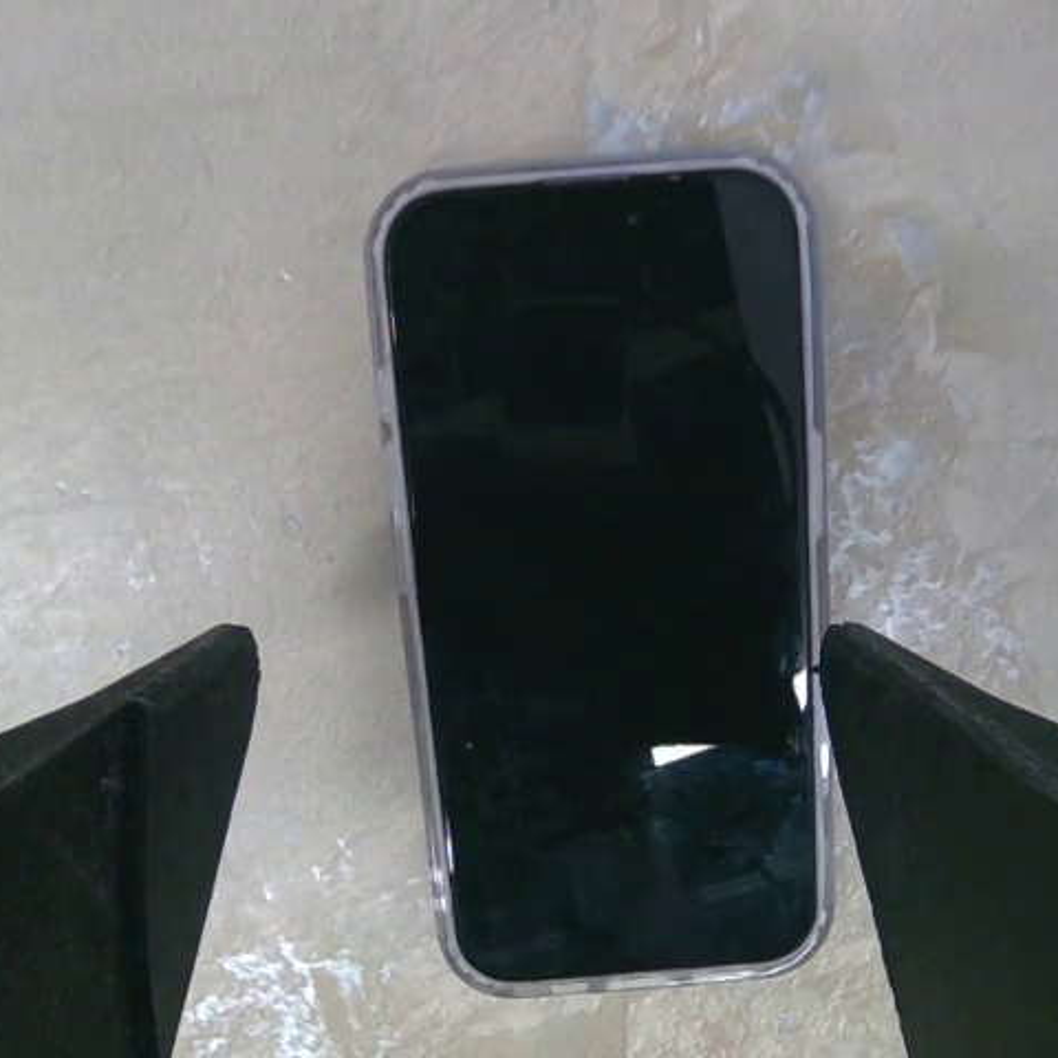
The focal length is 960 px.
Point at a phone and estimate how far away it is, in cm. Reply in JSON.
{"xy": [591, 307], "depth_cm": 16.3}
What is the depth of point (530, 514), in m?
0.170
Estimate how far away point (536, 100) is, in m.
0.167
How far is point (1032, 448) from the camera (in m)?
0.180
